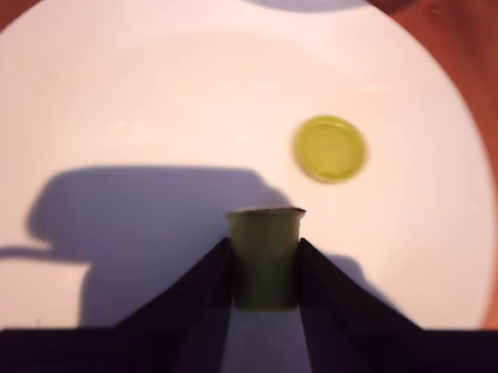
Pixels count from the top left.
Operator: Would a ruler show the small flat green disc located at (329, 148) as wider than 0.57 inches?
Robot: yes
Operator: From where this photo was taken, how far away is the green coffee capsule located at (263, 253)?
Robot: approx. 4.5 inches
